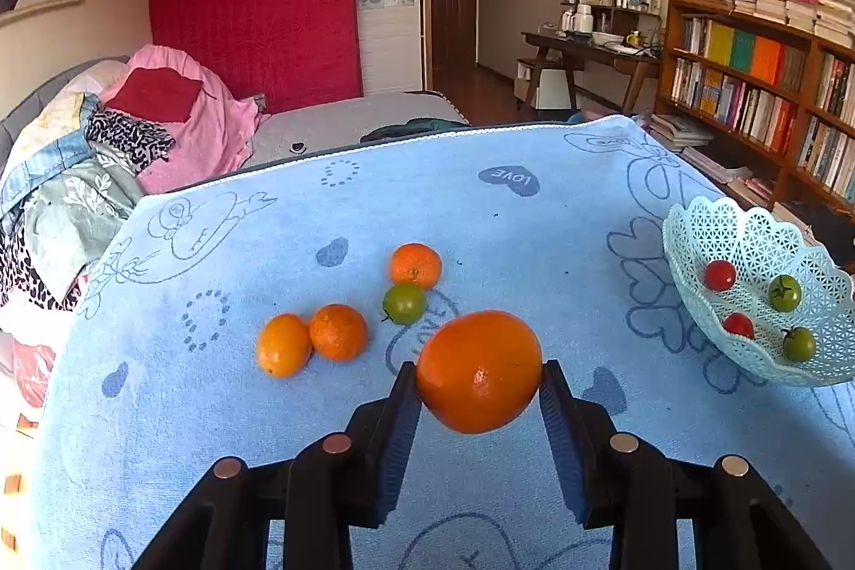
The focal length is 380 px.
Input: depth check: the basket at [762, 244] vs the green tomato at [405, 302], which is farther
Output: the basket
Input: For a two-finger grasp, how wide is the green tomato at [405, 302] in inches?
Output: 1.2 in
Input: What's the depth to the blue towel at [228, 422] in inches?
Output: 7.6 in
